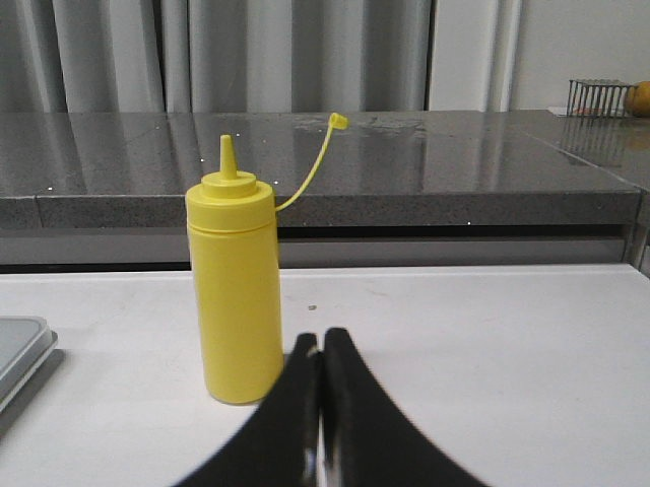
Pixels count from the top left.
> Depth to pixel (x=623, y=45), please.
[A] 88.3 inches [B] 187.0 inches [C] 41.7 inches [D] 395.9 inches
[C]
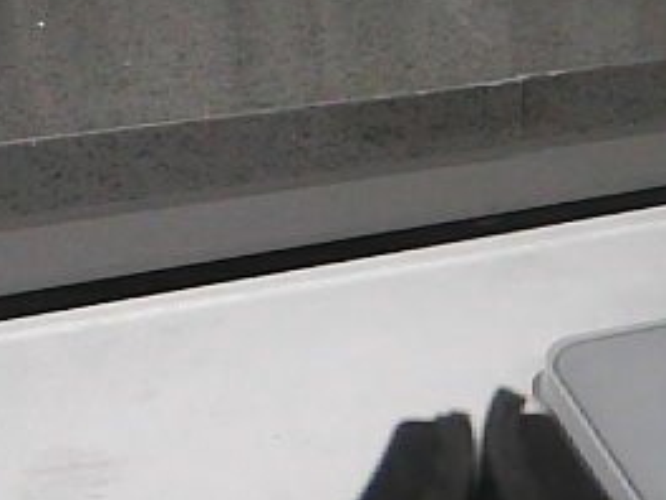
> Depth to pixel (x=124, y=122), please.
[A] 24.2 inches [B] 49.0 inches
[A]
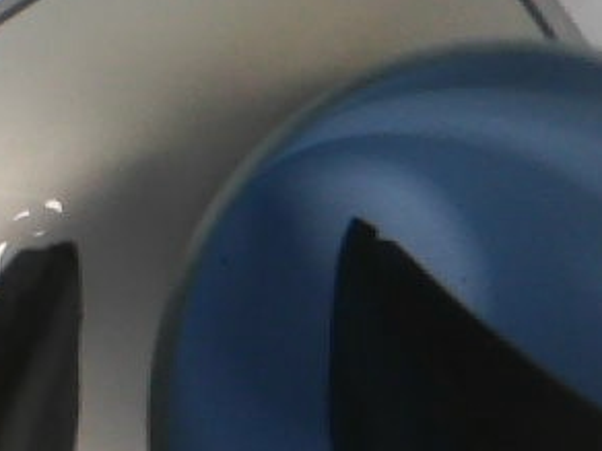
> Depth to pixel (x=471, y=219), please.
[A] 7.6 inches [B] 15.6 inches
[A]
